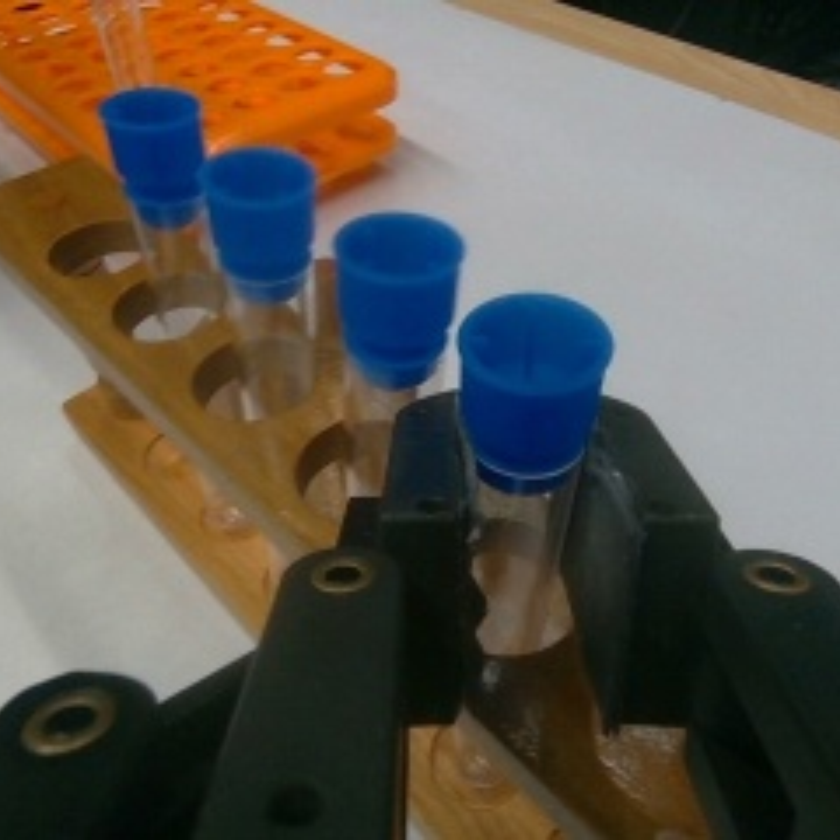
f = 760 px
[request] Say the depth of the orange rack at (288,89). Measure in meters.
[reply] Estimated at 0.317 meters.
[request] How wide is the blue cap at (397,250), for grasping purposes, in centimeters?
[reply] About 1.2 centimeters.
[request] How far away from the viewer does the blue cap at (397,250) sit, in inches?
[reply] Looks like 3.2 inches.
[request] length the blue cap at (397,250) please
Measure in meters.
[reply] I'd put the blue cap at (397,250) at 0.019 meters.
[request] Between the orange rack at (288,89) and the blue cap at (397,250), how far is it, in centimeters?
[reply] Close to 27.0 centimeters.
